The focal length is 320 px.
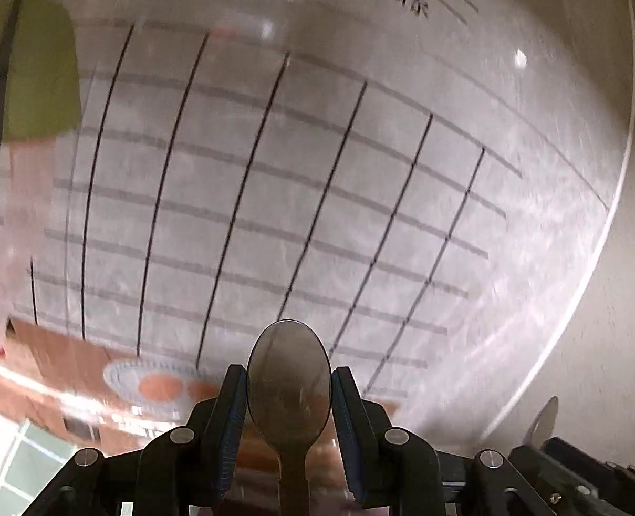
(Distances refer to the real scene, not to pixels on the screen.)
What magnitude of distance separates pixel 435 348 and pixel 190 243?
0.590 feet

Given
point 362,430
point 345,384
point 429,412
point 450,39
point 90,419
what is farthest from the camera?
point 429,412

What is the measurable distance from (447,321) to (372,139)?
133 millimetres

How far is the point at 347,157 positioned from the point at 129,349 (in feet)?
0.57

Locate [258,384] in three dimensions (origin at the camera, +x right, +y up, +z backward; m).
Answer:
(-0.021, -0.047, -0.112)

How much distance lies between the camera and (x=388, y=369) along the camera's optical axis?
0.715 feet

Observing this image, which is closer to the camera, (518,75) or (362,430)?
(362,430)

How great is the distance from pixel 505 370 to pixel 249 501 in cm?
24.2

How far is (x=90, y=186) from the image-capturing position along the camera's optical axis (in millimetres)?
137

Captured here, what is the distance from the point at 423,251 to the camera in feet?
0.61

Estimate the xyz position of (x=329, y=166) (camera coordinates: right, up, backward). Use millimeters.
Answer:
(6, 46, -160)

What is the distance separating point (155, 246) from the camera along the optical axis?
0.514 feet

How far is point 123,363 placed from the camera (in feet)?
0.58

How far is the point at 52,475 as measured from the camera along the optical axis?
14.1cm

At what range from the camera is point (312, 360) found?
4.65 inches

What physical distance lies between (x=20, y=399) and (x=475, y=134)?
1.248 feet

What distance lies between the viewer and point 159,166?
0.14 metres

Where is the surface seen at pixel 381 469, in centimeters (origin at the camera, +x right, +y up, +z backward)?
(1.7, -5.3, -6.8)

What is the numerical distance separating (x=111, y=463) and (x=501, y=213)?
0.23 m

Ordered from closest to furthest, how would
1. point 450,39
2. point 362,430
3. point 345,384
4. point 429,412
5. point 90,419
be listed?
1. point 362,430
2. point 345,384
3. point 450,39
4. point 90,419
5. point 429,412

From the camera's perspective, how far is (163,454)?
61 mm

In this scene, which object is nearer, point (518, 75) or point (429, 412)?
point (518, 75)

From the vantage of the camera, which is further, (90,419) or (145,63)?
(90,419)
